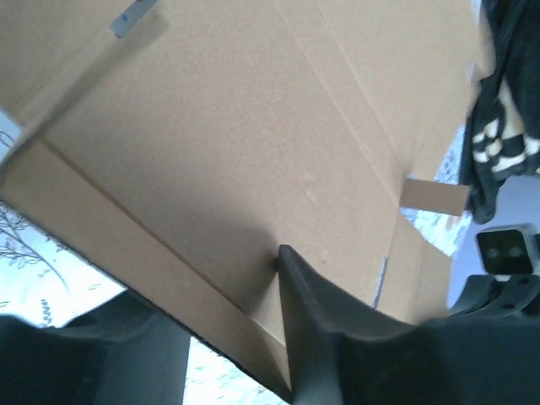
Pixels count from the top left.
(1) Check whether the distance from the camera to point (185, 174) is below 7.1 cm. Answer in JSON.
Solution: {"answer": false}
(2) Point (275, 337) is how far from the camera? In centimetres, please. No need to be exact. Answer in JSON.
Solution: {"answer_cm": 14}
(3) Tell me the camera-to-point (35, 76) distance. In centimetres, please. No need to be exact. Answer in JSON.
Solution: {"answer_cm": 12}
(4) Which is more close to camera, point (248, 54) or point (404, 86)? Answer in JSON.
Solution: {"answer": "point (248, 54)"}
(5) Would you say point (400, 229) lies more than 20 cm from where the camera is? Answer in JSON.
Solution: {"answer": true}
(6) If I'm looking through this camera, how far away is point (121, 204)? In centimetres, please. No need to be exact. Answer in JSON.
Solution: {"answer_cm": 10}
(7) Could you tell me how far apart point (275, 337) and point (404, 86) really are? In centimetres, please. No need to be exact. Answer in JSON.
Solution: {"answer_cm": 20}
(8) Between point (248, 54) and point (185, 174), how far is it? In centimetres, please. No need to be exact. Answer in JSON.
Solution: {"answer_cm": 6}
